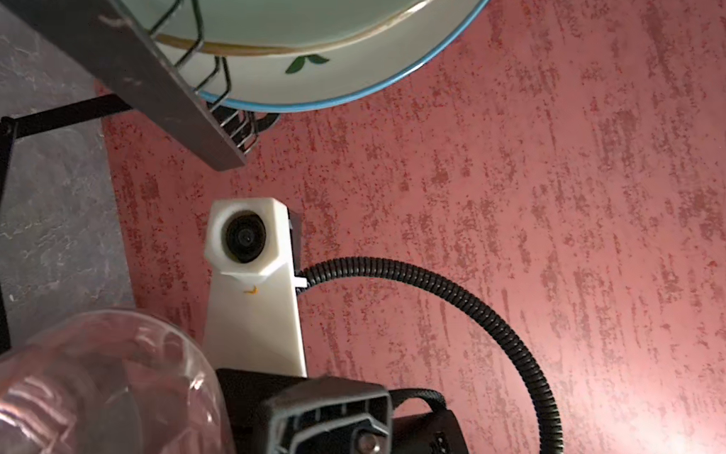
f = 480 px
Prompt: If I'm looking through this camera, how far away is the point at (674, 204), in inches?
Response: 31.0 in

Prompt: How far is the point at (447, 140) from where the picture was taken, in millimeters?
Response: 758 mm

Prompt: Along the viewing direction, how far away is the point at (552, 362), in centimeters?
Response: 76.9 cm

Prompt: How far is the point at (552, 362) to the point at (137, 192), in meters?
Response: 0.664 m

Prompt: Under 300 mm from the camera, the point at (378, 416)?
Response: yes

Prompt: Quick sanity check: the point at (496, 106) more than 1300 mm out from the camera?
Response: no

